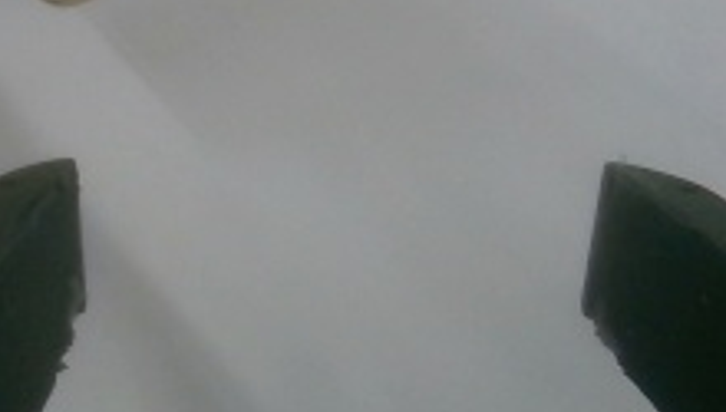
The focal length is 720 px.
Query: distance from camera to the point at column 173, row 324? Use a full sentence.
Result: Along the camera's viewing axis, the point at column 173, row 324 is 20.1 cm out.
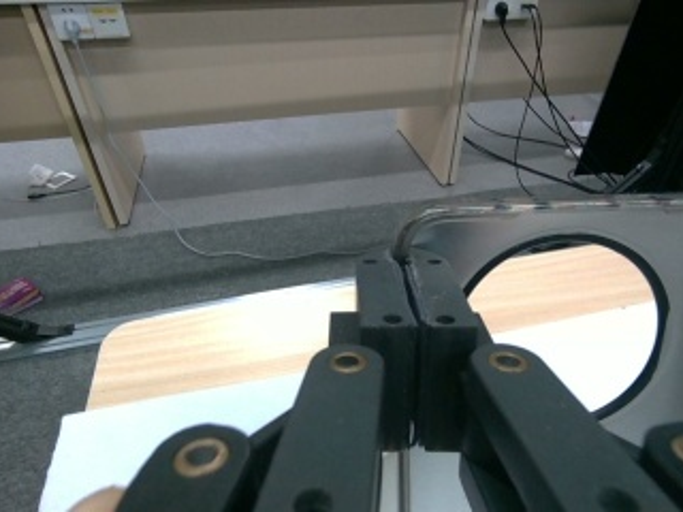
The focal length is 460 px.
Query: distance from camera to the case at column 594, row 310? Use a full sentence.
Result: Along the camera's viewing axis, the case at column 594, row 310 is 37.8 cm out.
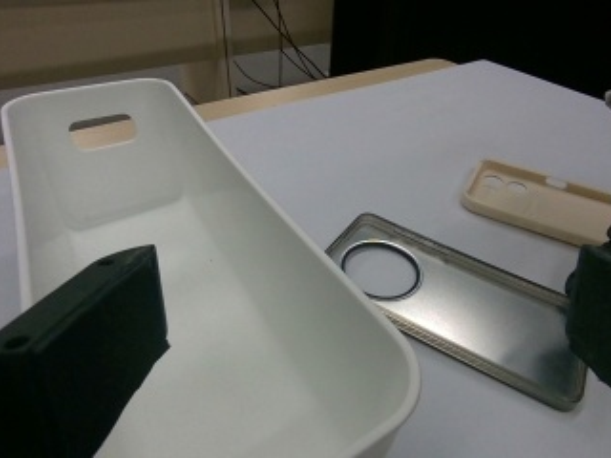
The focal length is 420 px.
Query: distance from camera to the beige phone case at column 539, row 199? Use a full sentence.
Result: Along the camera's viewing axis, the beige phone case at column 539, row 199 is 35.2 cm out.
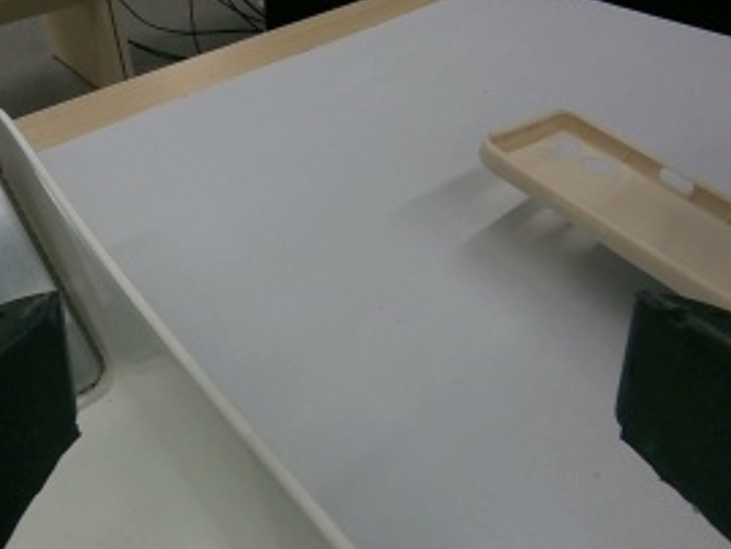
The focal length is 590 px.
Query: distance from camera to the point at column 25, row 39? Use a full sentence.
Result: Along the camera's viewing axis, the point at column 25, row 39 is 208.5 cm out.
